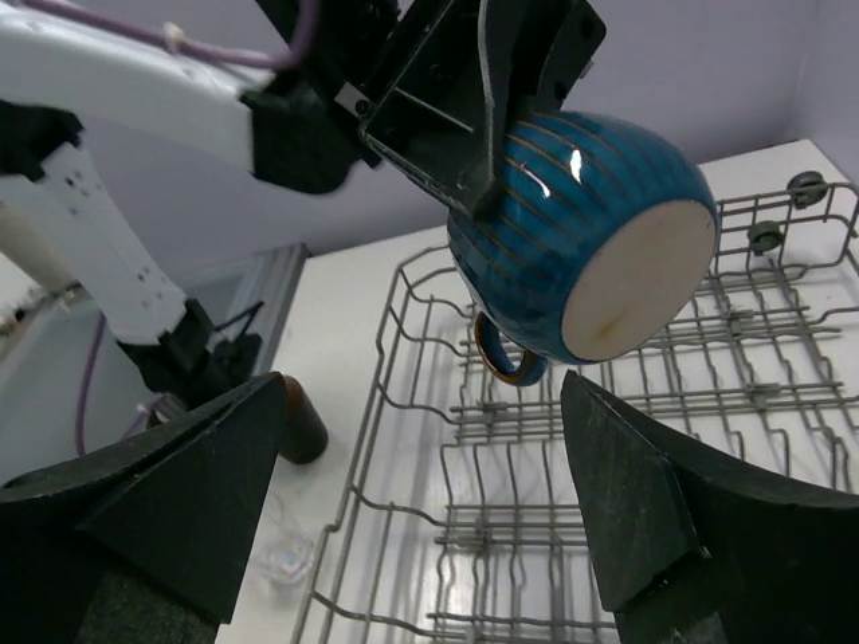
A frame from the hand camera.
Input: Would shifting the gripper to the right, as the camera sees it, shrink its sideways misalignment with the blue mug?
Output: Yes
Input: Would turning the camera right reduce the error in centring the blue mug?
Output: Yes
